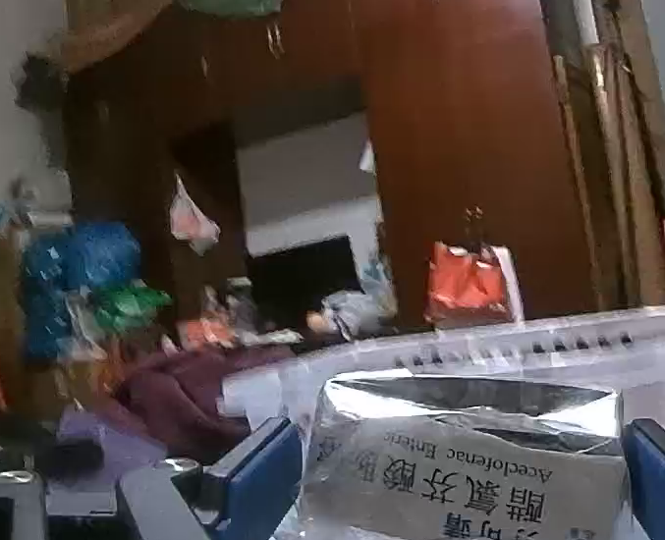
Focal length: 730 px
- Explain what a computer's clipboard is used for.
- A clipboard temporarily holds copied or cut data so that it can be pasted elsewhere.
- From this vantage point, how far off is the spot at pixel (23, 61), in meters? Answer in JSON.
- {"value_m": 4.21}
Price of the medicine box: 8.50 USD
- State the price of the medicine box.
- The medicine box costs 8.50 USD.
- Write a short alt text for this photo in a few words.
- Gripper around a medicine box in a messy room
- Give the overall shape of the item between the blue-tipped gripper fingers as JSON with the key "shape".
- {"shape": "rectangular box"}
- what is distance of the silver medicine box at (471, 468) to the camera
Give it in meters. Answer in JSON.
- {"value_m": 0.12}
- I'd like the distance from the camera to the spot at pixel (349, 10). Give it in meters. Answer in JSON.
- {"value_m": 2.95}
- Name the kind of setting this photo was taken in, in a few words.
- A cluttered indoor room
